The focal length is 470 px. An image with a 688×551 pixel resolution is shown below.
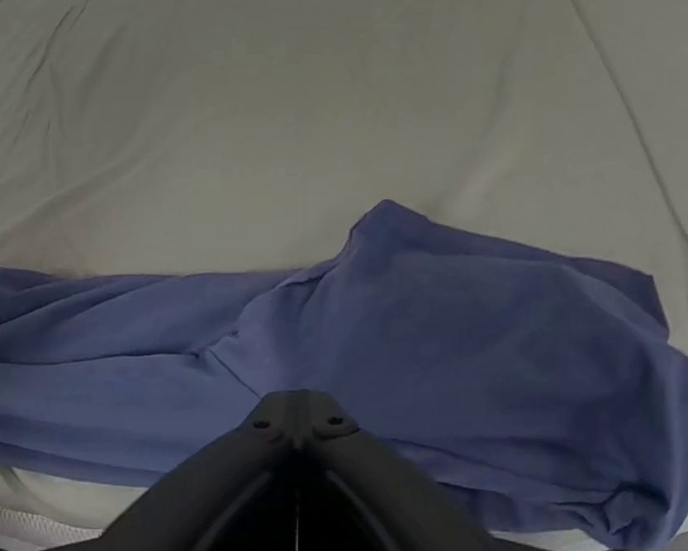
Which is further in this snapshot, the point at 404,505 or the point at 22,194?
the point at 22,194

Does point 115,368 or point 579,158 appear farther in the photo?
point 579,158

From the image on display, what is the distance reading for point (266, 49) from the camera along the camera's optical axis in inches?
15.32

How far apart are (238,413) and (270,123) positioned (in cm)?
21.9

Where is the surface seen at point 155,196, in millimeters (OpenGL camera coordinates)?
(-137, 55, -320)

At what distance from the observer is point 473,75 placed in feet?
1.113

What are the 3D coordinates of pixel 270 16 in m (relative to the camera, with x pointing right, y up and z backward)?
(-0.072, 0.260, -0.419)

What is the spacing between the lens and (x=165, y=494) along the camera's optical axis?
0.231ft

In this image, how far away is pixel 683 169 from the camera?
27.4cm

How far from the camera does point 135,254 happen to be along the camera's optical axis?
0.296 metres

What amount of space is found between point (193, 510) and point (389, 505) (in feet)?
0.101

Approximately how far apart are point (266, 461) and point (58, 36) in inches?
25.09

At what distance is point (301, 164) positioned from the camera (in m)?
0.316

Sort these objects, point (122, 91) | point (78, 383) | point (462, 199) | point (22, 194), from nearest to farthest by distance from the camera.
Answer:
point (78, 383) < point (462, 199) < point (22, 194) < point (122, 91)

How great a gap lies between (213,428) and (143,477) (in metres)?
0.050

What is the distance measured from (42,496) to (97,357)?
0.095 metres

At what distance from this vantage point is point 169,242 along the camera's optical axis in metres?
0.298

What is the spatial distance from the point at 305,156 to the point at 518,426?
22.2 centimetres

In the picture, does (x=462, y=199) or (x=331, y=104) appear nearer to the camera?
(x=462, y=199)

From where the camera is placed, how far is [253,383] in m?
0.227

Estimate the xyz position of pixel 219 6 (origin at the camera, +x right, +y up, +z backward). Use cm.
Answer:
(-13.6, 29.7, -44.8)

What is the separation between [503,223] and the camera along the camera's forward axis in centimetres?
27.5

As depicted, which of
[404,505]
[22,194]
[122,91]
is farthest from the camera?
[122,91]
